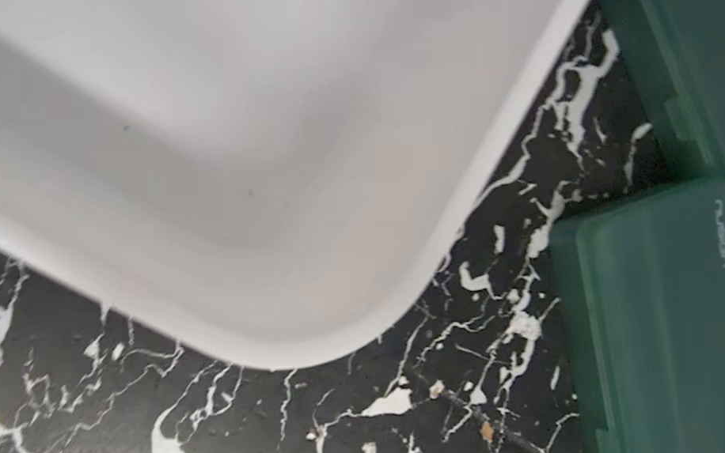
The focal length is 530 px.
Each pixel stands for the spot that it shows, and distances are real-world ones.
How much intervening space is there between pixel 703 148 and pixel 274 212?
0.178 meters

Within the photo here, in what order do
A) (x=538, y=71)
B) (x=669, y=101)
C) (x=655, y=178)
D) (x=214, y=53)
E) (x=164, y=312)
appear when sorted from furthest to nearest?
(x=655, y=178)
(x=669, y=101)
(x=214, y=53)
(x=538, y=71)
(x=164, y=312)

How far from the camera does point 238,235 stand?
210 mm

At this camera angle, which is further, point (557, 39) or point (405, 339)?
point (405, 339)

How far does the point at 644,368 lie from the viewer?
0.253 m

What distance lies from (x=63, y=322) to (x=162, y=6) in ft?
0.389

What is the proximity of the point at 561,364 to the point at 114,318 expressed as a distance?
0.204 m

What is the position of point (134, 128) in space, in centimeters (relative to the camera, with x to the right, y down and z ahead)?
(-8.7, -3.5, 19.3)

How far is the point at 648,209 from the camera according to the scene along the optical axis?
250 mm

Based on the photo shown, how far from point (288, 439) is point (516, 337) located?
0.113 m

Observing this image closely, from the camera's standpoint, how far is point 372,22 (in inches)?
9.01

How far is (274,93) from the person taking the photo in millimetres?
215

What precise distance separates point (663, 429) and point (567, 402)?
0.036 meters

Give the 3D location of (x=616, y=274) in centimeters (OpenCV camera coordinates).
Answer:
(9.7, 2.1, 24.5)

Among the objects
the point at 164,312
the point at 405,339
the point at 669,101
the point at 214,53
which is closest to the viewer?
the point at 164,312

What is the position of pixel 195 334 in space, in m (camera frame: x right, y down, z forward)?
(-0.045, 0.027, 0.135)

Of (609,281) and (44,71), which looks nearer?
(44,71)

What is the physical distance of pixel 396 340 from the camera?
238 mm

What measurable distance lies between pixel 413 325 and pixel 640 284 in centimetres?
9.1

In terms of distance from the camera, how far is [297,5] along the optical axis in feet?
0.712

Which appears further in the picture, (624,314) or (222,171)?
(624,314)

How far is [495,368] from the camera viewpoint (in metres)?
0.257

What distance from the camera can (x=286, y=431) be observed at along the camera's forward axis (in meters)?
0.220
